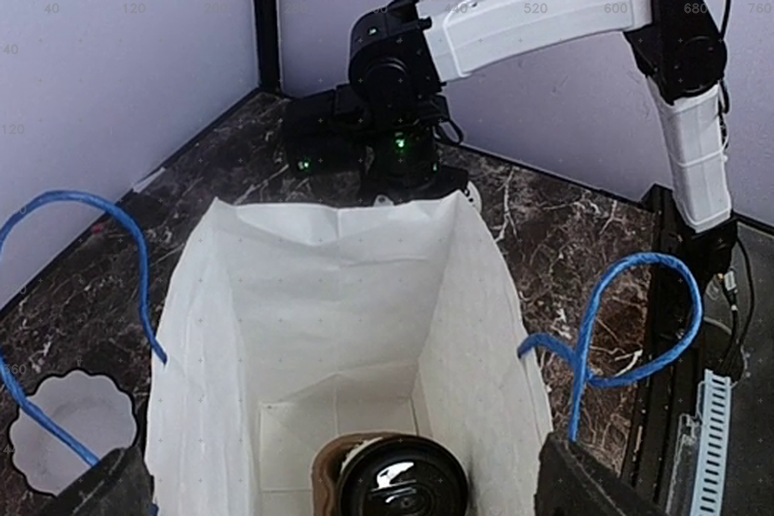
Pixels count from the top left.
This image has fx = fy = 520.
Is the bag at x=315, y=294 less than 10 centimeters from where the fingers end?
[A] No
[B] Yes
A
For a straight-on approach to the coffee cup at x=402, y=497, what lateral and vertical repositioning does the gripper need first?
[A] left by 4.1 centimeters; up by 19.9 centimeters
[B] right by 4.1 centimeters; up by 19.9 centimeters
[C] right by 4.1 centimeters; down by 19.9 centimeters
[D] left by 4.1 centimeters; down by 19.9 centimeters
C
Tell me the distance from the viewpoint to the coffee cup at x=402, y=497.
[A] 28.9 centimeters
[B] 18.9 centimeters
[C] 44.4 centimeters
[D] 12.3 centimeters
A
